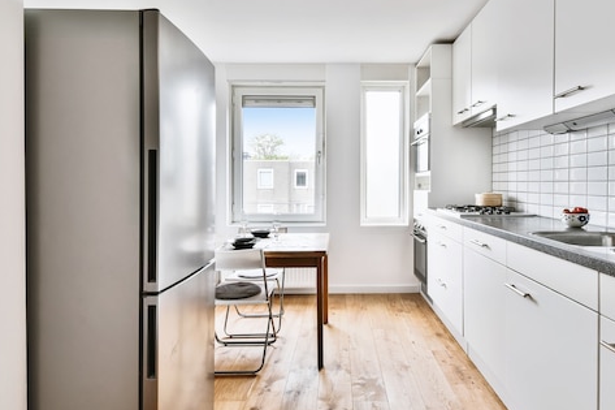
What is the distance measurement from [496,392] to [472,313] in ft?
1.48

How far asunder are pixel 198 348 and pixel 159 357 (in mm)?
362

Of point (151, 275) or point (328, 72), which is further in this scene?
point (328, 72)

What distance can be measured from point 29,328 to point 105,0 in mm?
2022

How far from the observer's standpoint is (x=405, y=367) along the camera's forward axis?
2488 mm

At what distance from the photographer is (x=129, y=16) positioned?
4.25 feet

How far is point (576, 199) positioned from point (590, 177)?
0.18m

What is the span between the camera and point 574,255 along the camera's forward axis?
4.10ft

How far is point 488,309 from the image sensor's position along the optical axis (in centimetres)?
207

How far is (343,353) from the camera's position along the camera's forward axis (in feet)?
8.98

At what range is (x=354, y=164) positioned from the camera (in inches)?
162

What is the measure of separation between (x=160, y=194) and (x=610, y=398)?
160 cm

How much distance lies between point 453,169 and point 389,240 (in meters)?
1.16

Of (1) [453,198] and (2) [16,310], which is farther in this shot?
(1) [453,198]

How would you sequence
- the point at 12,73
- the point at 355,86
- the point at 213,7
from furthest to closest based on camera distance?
the point at 355,86 > the point at 213,7 > the point at 12,73

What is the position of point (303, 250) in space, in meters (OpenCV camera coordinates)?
(-0.02, 0.31, 2.54)

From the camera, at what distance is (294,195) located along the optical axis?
429 centimetres

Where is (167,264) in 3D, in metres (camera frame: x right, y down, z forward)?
(-0.51, 0.22, 1.40)

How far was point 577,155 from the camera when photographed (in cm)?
207

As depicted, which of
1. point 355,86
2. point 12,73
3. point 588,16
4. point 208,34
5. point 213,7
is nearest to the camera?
point 12,73

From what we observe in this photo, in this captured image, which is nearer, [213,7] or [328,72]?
[213,7]

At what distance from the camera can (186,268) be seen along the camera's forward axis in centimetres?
156

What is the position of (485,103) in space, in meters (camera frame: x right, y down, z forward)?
(1.31, -0.74, 2.59)
